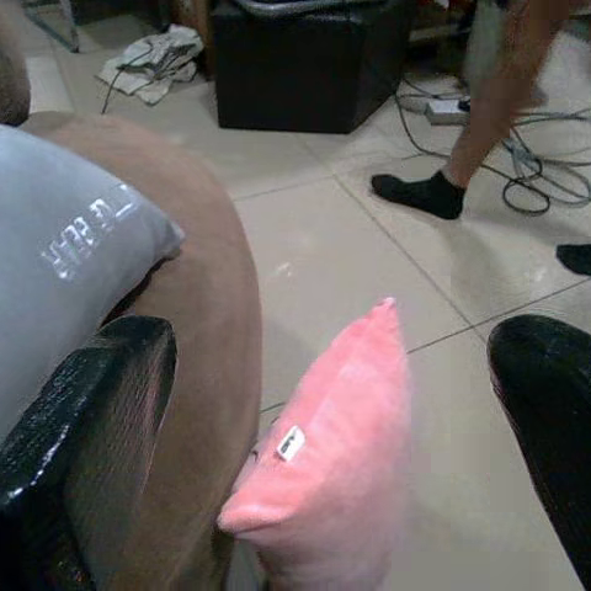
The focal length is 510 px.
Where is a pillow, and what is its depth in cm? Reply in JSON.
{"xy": [319, 498], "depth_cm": 41.5}
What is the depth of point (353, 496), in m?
0.441
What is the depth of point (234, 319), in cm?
49.6
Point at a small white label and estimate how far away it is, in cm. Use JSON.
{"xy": [294, 440], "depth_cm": 43.6}
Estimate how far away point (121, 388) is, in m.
0.074
